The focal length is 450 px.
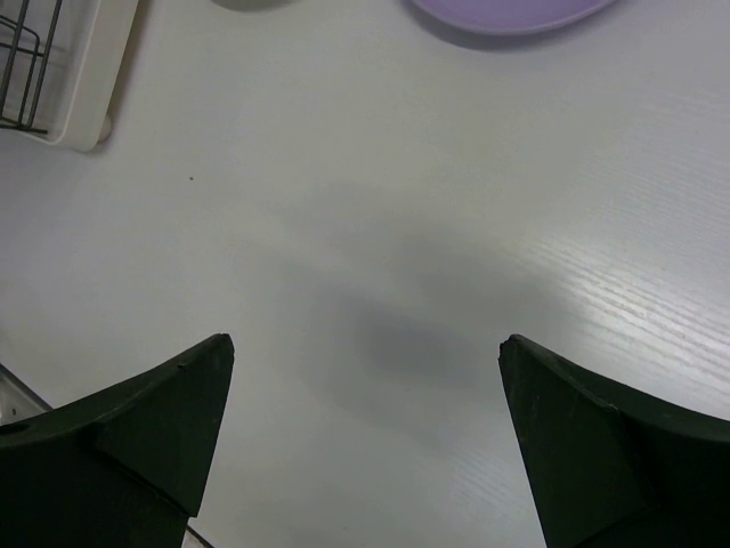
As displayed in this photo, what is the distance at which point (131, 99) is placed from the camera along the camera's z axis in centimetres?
40.7

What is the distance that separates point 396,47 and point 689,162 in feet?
0.67

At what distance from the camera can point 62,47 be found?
41.1 centimetres

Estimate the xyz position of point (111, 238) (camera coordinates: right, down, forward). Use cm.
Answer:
(-24.2, -3.8, 41.1)

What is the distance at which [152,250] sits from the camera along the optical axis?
0.39m

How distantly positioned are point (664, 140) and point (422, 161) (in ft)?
0.47

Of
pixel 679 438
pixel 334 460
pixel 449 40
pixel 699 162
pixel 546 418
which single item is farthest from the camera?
pixel 334 460

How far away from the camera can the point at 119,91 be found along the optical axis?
413mm

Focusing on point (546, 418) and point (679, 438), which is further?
point (546, 418)

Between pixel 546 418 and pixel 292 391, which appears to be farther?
pixel 292 391

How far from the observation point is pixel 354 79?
330mm

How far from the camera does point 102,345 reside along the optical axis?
41.2 centimetres

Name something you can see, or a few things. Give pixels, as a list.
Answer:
- flat lilac plate (513, 11)

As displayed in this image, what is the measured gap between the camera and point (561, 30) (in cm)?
28.0

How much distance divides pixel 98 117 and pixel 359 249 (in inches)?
10.59

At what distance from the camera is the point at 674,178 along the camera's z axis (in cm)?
25.6

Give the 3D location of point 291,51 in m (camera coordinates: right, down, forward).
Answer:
(-0.064, -0.178, 0.349)

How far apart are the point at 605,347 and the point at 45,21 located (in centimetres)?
55.1
